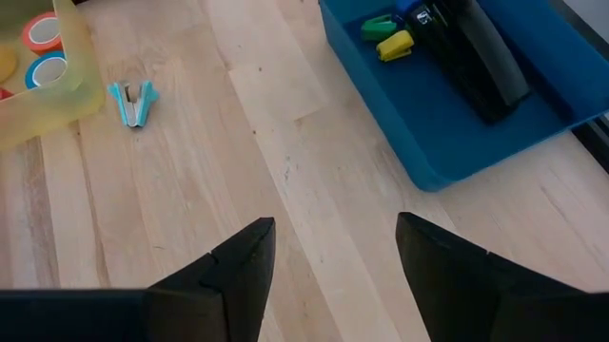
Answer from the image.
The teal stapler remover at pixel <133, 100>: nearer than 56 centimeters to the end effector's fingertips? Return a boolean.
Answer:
true
